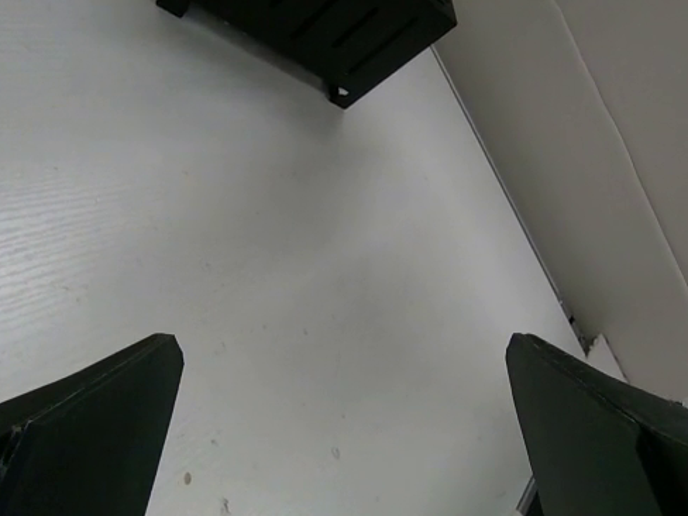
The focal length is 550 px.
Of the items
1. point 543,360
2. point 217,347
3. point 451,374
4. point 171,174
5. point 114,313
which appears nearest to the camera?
point 543,360

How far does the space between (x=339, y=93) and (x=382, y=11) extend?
96 millimetres

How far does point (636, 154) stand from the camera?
2.263 feet

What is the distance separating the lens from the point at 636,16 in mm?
645

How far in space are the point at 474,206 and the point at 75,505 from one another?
59.7 cm

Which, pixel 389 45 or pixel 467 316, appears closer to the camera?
pixel 389 45

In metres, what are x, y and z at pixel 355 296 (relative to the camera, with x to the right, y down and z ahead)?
(0.010, 0.031, 0.434)

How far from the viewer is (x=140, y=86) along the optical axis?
1.187 feet

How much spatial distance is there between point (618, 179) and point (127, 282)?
2.090 ft

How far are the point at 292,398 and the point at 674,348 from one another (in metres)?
0.623

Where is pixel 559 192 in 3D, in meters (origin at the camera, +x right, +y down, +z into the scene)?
(0.298, -0.091, 0.758)

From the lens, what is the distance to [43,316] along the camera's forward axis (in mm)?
266

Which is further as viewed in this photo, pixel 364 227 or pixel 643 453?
pixel 364 227

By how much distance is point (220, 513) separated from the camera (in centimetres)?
28.8

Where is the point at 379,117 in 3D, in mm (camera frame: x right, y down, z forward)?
(37, -142, 568)

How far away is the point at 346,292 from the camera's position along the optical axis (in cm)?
42.8

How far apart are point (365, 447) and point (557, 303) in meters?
0.442

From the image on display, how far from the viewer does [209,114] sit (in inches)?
15.56

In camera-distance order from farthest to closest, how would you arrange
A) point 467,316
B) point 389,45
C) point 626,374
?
point 626,374, point 467,316, point 389,45

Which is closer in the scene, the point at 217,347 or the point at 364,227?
the point at 217,347

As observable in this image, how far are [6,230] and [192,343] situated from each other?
108mm

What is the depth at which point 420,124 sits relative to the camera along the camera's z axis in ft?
2.065

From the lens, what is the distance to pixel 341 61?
465 mm
